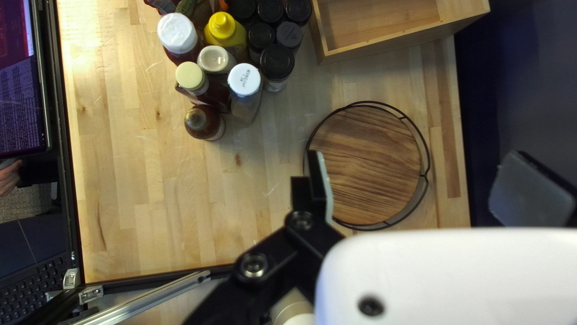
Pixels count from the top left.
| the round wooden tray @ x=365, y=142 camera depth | 0.608m |
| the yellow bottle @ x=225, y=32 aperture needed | 0.044m |
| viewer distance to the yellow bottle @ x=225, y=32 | 0.476m |
